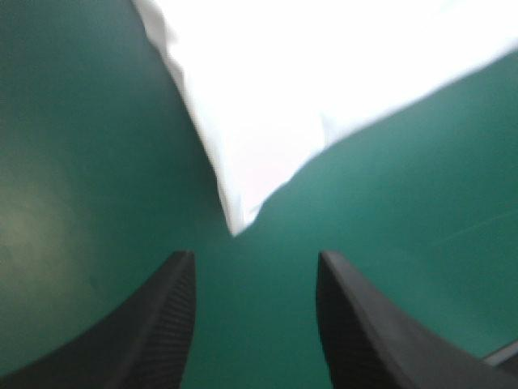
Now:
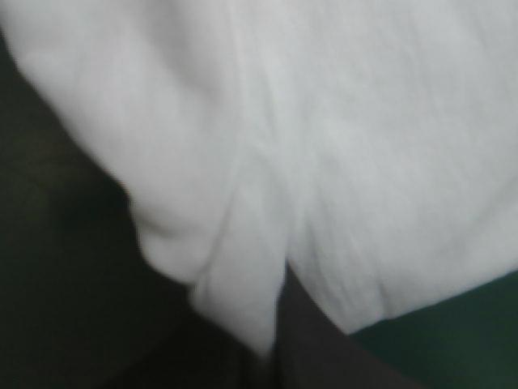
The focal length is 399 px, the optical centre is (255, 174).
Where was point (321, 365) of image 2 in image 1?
on the gripper
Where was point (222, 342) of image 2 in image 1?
on the gripper
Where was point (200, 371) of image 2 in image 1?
on the gripper
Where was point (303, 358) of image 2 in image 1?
on the gripper
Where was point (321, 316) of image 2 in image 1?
on the gripper
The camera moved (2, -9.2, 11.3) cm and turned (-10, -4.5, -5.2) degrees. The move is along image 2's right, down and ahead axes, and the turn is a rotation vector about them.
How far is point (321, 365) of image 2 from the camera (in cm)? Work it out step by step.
In image 1: it moves with the camera, so can't triangulate
Depth by eye ≈ 6.4 cm
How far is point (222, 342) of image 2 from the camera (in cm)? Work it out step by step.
In image 1: it moves with the camera, so can't triangulate
Depth by eye ≈ 7.2 cm
